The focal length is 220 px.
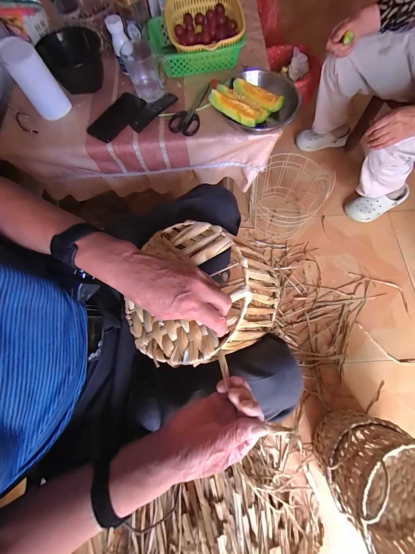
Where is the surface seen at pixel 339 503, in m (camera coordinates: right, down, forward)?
(0.329, 0.556, 0.557)

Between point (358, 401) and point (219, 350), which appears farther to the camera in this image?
point (358, 401)

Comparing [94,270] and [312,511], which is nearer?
[94,270]

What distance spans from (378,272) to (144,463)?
3.181 feet

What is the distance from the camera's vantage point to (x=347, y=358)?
77.1 cm

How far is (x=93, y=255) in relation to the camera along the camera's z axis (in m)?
0.278

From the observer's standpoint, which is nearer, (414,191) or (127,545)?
(127,545)

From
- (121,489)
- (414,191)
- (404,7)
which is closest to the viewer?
(121,489)

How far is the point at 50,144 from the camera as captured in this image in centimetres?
58.3

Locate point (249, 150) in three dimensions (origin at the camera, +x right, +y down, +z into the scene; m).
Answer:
(0.116, -0.344, 0.579)

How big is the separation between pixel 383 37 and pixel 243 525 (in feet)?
4.746

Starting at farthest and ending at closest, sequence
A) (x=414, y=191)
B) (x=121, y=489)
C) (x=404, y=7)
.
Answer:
(x=414, y=191) > (x=404, y=7) > (x=121, y=489)

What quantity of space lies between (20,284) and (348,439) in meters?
0.775

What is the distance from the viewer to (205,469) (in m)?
0.267

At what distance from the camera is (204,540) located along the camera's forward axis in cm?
63.1

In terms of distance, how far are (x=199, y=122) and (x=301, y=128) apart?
2.411 ft

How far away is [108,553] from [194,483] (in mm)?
295

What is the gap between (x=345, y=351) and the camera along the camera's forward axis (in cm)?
77.6

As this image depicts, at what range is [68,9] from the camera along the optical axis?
65.5 centimetres

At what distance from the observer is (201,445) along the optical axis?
0.271 metres

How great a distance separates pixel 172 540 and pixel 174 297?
0.809 m

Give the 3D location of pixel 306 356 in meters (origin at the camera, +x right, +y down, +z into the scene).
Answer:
(0.357, 0.276, 0.785)

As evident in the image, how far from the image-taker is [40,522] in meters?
0.278
